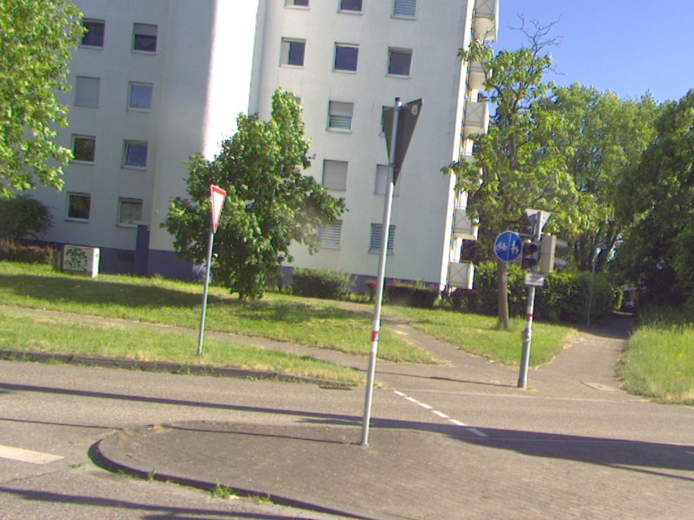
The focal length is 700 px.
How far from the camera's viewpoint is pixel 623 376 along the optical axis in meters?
16.1

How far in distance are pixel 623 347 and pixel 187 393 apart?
17094 millimetres

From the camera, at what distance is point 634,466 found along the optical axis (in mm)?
6784

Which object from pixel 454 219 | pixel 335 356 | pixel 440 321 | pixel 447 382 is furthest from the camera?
pixel 454 219

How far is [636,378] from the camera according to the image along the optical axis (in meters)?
15.9

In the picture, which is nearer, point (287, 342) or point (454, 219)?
point (287, 342)

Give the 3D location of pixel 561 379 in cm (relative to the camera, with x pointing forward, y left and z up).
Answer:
(1524, -488, -262)

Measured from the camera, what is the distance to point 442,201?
3389 centimetres

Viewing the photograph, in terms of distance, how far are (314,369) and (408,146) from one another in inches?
268

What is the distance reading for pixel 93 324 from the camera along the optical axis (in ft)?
55.5

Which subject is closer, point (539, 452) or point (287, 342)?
point (539, 452)

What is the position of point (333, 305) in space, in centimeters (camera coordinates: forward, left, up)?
(2473, 41, -153)

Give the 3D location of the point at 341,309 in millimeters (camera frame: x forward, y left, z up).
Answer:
(23504, 141, -1621)

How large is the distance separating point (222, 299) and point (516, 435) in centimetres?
1657

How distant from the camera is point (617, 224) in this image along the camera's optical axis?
189ft

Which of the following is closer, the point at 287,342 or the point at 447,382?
the point at 447,382

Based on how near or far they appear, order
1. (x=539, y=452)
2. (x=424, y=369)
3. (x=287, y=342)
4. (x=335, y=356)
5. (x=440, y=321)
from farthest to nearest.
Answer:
(x=440, y=321), (x=287, y=342), (x=335, y=356), (x=424, y=369), (x=539, y=452)

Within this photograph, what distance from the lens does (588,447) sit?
7.71 metres

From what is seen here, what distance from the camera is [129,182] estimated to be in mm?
37395

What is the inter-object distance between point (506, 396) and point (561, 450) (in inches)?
202

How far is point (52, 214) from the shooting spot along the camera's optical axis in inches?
1502

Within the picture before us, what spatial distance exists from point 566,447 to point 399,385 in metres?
5.18

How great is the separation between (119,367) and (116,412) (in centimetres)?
394
